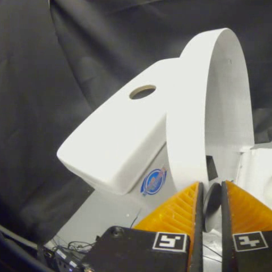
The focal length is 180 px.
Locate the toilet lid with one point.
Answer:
[209, 103]

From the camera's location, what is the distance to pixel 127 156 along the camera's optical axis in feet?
0.68

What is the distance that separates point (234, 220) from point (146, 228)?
5.0 centimetres

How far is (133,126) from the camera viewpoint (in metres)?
0.24

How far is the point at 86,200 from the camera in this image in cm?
114.1

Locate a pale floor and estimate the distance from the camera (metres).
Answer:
(96, 216), 1.030 metres

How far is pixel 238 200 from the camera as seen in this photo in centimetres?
10.2

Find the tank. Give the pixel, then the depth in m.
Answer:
(118, 138), 0.236 m

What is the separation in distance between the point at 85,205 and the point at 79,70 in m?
1.00

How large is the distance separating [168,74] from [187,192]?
0.30 m

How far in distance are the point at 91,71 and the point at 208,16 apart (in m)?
0.83

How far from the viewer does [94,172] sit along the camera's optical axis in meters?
0.21

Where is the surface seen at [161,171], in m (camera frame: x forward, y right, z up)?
(0.250, 0.033, -0.056)

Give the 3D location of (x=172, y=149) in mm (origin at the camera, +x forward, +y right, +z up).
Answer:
(142, 28, -12)

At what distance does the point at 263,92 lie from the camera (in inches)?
30.19

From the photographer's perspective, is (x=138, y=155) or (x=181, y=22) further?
(x=181, y=22)

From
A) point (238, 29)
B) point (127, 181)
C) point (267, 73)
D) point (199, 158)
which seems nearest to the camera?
point (199, 158)

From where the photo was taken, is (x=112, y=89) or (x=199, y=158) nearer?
(x=199, y=158)

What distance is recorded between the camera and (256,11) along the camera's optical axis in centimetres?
46.1

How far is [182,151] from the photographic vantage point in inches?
5.37

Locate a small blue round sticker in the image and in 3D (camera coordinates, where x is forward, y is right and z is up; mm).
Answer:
[153,182], at (240, 19, -71)
